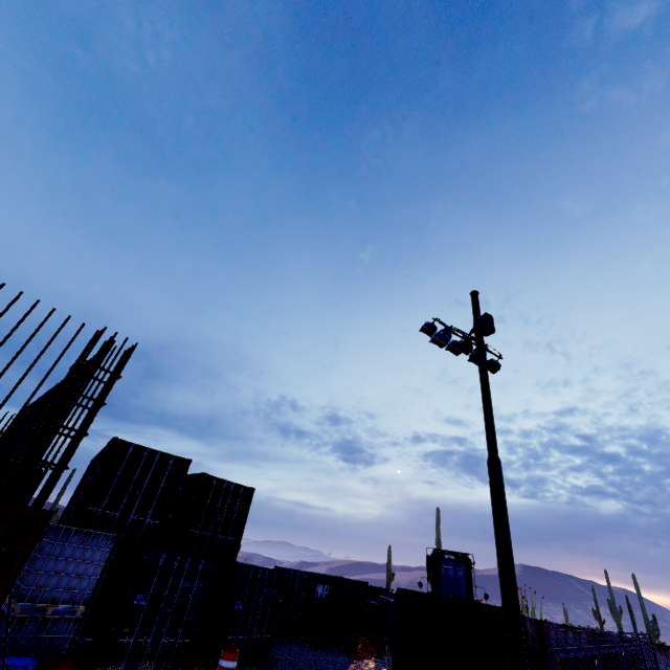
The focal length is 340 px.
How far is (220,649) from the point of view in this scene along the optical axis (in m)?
10.2

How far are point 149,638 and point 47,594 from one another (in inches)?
154

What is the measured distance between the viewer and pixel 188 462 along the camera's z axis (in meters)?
11.1

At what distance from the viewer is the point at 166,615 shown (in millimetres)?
9211

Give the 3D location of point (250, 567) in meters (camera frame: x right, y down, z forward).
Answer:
(-2.94, 8.14, 11.70)

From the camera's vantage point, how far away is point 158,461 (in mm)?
10523

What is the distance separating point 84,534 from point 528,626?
77.5ft

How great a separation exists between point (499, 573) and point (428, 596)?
4.36 meters

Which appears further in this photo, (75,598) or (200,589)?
(200,589)

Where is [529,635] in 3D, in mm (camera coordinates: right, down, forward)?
(10878, 16860, 18766)

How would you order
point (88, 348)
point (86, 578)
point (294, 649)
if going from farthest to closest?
point (294, 649) → point (86, 578) → point (88, 348)

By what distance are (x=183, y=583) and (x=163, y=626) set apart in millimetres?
973

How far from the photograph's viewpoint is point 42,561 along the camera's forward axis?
644cm

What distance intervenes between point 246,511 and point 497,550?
9669 mm

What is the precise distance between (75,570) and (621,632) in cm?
1536

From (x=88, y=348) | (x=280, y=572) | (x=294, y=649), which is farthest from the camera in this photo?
(x=294, y=649)

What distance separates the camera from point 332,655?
14.0 meters

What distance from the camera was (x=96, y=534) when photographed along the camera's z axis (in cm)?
715

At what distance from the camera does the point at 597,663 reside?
768cm

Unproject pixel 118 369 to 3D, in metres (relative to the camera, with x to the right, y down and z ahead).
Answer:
(-3.81, 0.60, 5.90)

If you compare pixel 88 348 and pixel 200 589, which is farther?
pixel 200 589

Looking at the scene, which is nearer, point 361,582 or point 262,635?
point 262,635

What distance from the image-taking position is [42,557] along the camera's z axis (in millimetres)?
6453
